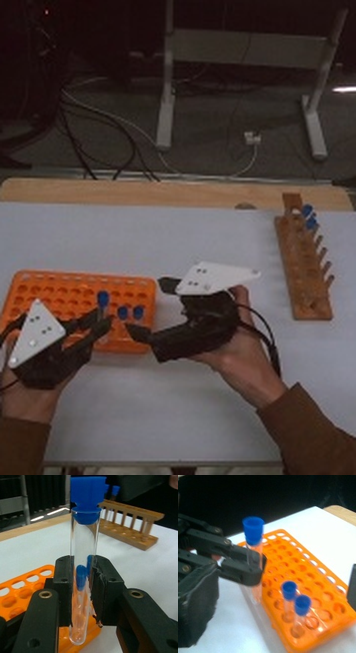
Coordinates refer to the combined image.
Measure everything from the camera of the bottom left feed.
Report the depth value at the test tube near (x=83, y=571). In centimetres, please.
About 7.9 cm
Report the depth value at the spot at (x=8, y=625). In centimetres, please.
About 6.2 cm
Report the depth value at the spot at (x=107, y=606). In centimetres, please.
About 7.8 cm
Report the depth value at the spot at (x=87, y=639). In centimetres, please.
About 18.8 cm
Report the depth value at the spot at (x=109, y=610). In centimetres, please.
About 8.0 cm
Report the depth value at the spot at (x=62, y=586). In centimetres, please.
About 7.6 cm
